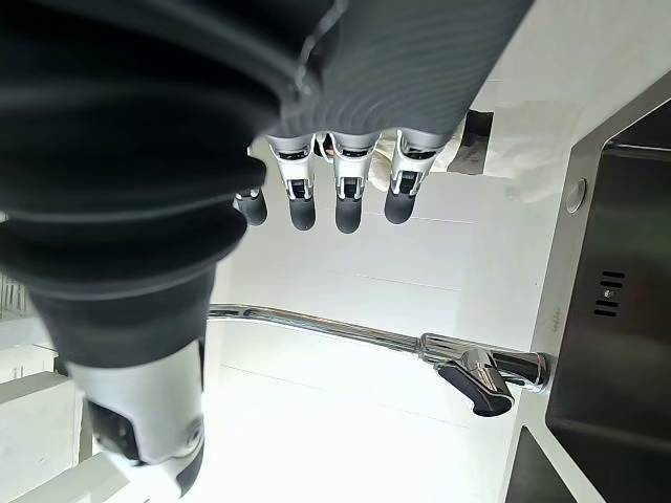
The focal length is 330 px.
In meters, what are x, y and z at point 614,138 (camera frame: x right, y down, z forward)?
(0.286, -0.127, 0.318)

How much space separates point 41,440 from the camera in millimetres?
1365

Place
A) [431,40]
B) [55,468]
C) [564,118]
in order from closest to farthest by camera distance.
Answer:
[431,40]
[564,118]
[55,468]

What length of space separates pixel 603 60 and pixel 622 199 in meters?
0.158

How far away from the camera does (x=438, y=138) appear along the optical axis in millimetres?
96

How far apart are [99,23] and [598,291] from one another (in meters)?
0.446

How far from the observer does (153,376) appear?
6.0cm

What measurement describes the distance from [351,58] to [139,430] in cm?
7.9

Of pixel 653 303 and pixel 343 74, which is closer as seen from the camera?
pixel 343 74

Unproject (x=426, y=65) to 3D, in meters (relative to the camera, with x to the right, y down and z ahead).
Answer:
(0.020, -0.038, 0.062)

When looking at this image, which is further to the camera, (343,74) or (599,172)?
(599,172)

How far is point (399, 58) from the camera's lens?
0.196 ft

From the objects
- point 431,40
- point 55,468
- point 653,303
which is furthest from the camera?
point 55,468

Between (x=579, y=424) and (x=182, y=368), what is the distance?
449 mm

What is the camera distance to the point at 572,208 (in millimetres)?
379

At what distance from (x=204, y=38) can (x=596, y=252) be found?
1.402 ft

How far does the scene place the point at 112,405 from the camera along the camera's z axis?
6.0 centimetres

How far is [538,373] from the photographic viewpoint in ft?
1.261

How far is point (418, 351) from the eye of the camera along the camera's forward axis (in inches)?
17.83

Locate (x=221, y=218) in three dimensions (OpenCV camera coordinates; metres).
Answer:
(-0.017, -0.009, 0.057)

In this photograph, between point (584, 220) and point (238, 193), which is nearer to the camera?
point (238, 193)

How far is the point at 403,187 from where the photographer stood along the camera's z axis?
167 millimetres

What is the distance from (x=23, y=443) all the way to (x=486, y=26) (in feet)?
6.168
